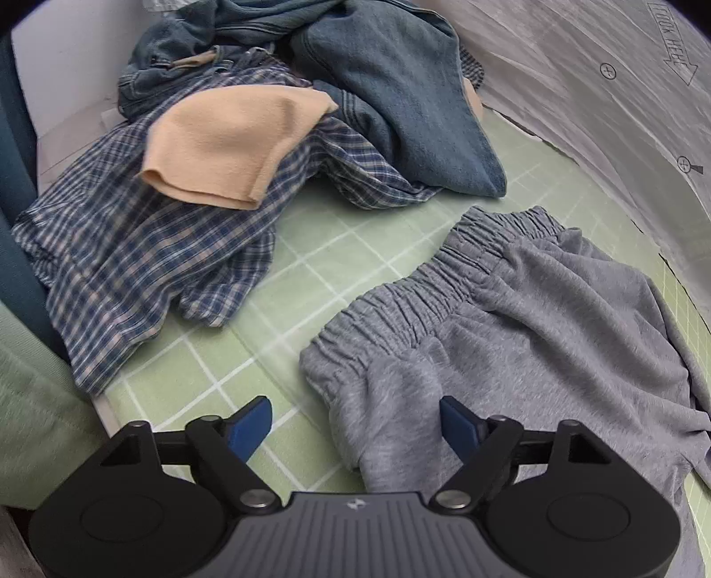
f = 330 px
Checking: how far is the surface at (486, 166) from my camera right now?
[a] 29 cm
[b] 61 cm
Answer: [a]
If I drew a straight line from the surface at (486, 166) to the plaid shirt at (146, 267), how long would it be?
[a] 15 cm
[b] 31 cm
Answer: [b]
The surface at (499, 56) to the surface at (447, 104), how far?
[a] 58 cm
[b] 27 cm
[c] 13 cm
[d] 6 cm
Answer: [b]
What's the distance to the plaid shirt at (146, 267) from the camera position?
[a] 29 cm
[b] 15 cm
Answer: [b]
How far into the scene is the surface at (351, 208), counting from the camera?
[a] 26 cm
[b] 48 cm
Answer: [a]
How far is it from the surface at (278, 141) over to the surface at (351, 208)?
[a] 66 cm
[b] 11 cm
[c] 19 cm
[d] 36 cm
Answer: [b]
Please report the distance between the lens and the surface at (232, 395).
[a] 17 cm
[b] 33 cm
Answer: [a]
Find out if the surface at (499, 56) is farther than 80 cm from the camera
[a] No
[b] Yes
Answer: [a]
